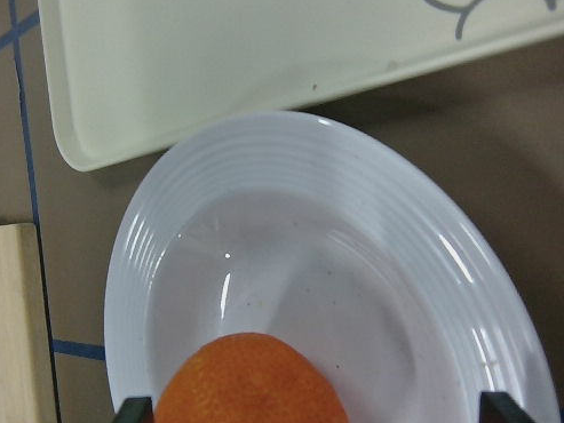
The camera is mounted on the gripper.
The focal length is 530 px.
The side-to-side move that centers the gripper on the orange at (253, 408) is 1.9 centimetres to the left.
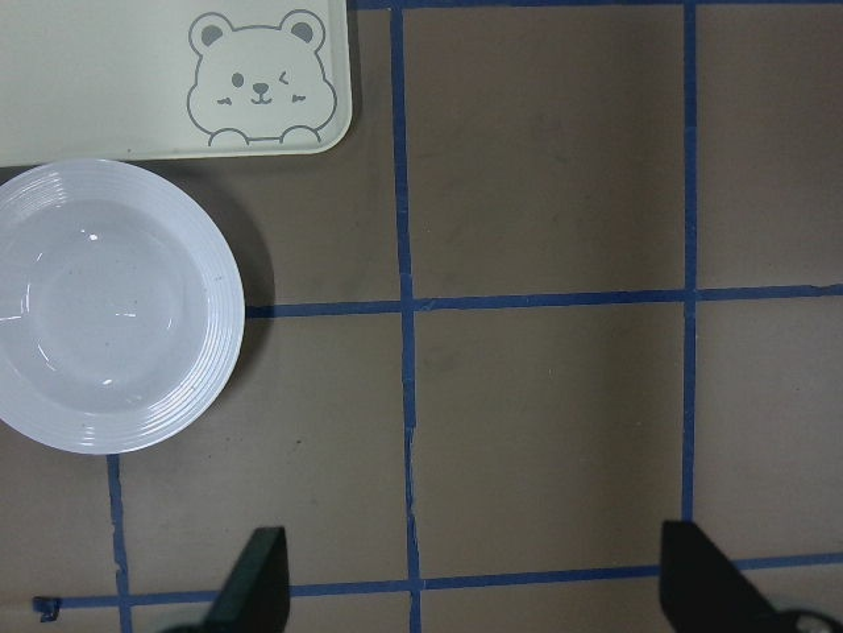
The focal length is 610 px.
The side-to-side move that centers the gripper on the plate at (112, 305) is 26.1 centimetres to the left.
